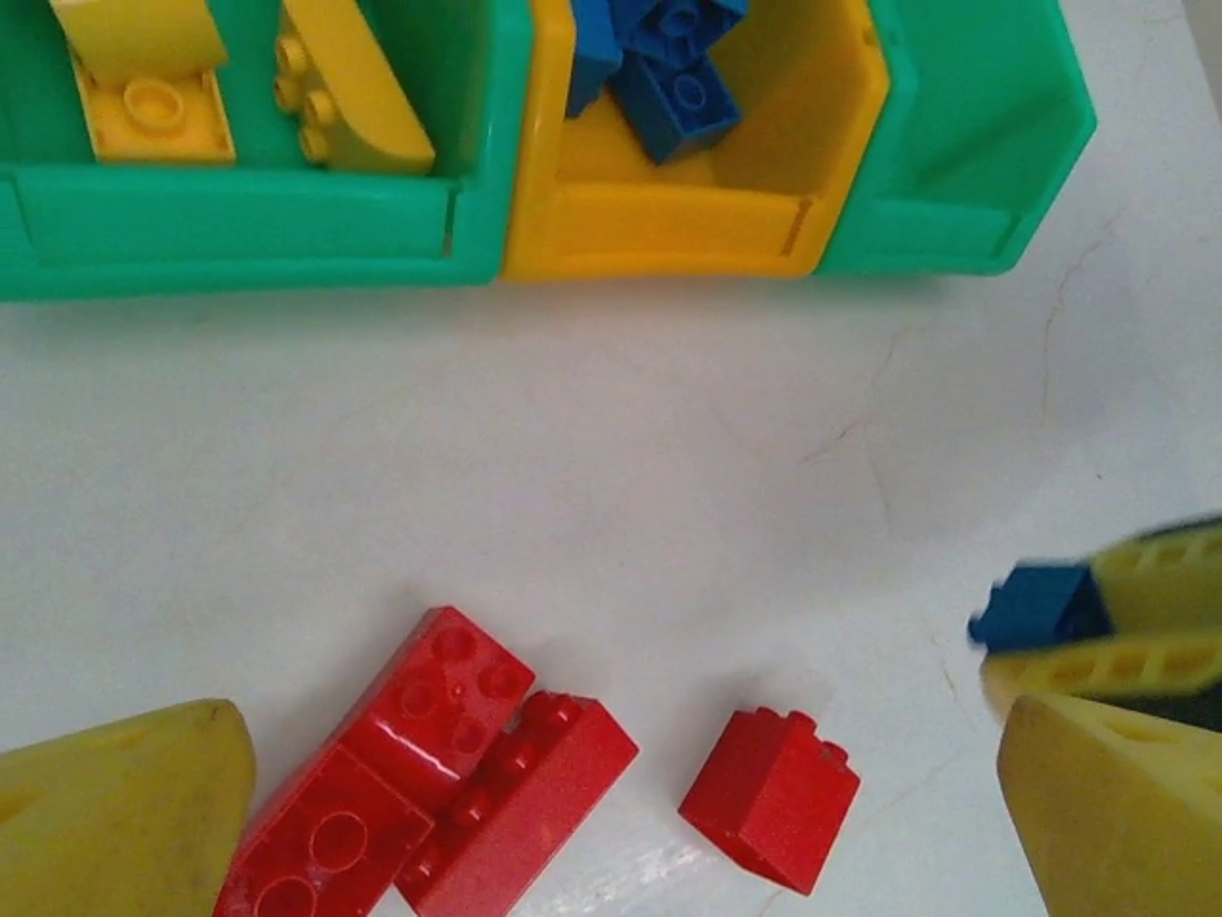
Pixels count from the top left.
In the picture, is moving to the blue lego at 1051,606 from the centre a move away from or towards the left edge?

Away from

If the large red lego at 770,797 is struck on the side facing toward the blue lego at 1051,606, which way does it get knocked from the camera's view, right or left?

Left

